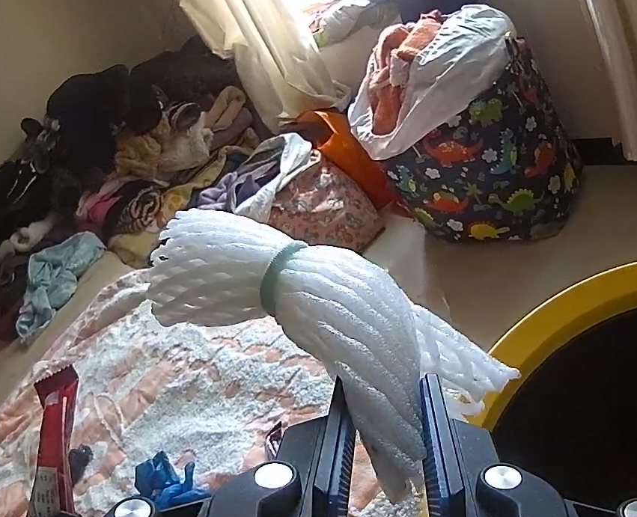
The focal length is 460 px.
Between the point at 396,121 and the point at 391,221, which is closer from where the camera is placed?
the point at 396,121

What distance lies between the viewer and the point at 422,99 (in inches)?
38.06

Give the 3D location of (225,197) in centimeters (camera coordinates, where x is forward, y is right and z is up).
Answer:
(153.1, -31.7, 20.7)

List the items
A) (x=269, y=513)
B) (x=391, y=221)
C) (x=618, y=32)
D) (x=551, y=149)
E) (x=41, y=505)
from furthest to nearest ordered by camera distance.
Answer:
(x=391, y=221) → (x=551, y=149) → (x=618, y=32) → (x=41, y=505) → (x=269, y=513)

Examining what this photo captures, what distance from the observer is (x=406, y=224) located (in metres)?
1.54

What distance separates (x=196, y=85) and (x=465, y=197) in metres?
1.23

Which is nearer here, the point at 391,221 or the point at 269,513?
the point at 269,513

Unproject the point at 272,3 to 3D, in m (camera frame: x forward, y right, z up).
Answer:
(1.512, -0.201, 0.940)

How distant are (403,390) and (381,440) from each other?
14 mm

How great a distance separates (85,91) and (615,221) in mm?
1922

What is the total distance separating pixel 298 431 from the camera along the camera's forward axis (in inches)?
3.77

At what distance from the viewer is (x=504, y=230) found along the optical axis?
1117 millimetres

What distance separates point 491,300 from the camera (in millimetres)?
1052

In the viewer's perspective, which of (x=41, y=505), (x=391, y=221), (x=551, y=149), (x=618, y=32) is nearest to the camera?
(x=41, y=505)

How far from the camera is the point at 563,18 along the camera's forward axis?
0.96m

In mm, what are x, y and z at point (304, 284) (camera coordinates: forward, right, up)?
(123, -4, -7)

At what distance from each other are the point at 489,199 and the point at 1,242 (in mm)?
1758

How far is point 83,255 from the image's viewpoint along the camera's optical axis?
56.18 inches

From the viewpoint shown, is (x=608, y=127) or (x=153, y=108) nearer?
(x=608, y=127)

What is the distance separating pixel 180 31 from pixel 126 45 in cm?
35.5

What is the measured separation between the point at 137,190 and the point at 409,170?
110.0cm

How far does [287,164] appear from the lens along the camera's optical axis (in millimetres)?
1473

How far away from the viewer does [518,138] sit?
97.7 centimetres
